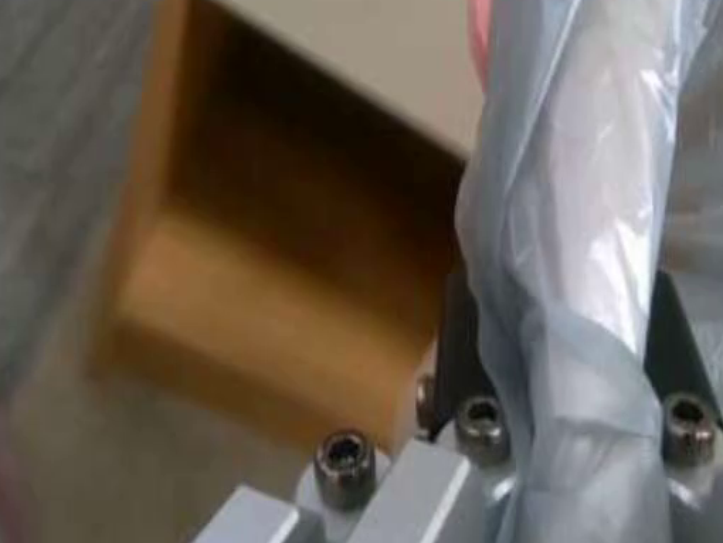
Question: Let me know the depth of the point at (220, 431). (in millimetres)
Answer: 542 millimetres.

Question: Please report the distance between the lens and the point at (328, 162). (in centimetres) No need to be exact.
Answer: 63 centimetres.

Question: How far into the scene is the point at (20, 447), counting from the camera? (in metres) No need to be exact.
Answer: 0.49 metres.

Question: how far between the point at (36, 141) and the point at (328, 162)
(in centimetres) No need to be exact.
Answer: 23 centimetres.

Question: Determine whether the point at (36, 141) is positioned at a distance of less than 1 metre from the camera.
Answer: Yep.

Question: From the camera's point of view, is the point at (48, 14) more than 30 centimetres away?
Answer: Yep.

